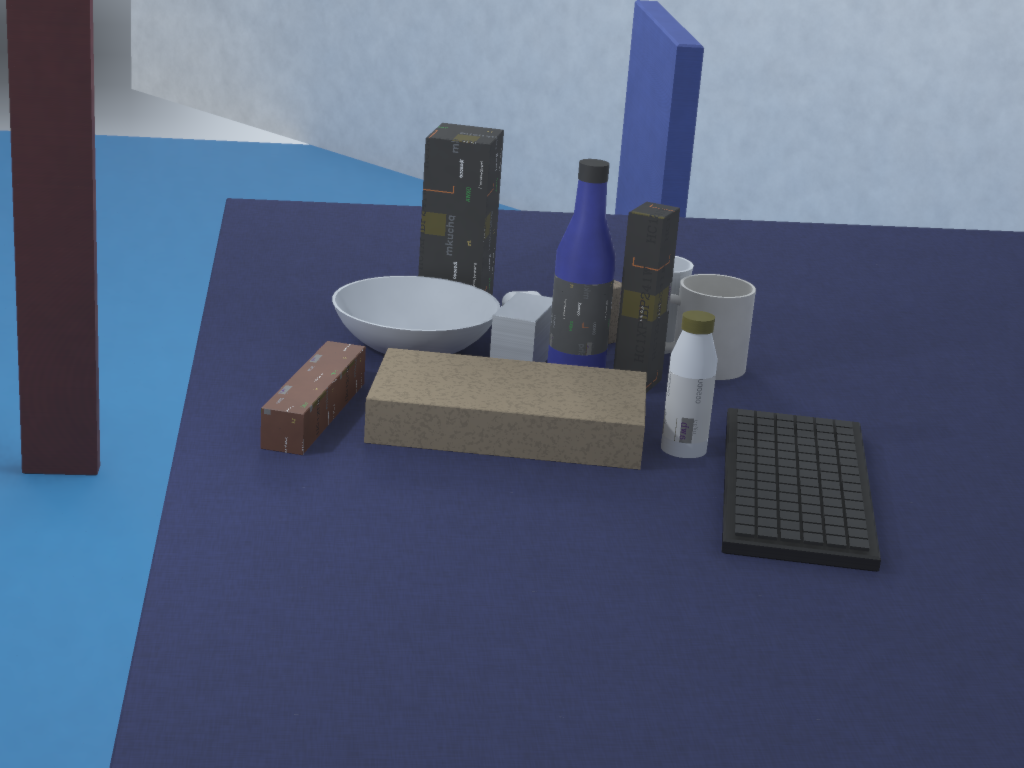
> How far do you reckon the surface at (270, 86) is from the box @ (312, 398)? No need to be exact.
about 16 ft
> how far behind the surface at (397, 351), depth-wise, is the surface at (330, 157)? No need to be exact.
about 14 ft
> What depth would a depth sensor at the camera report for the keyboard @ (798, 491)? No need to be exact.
about 5 ft
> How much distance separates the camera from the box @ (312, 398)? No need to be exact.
about 5 ft
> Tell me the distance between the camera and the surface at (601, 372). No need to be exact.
about 6 ft
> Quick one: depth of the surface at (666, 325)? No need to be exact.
about 6 ft
